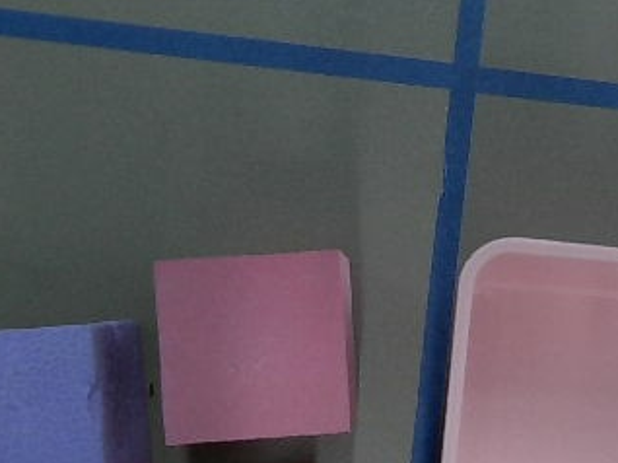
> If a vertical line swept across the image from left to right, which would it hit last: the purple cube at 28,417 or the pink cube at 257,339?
the pink cube
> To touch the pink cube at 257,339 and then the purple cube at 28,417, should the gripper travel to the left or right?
left
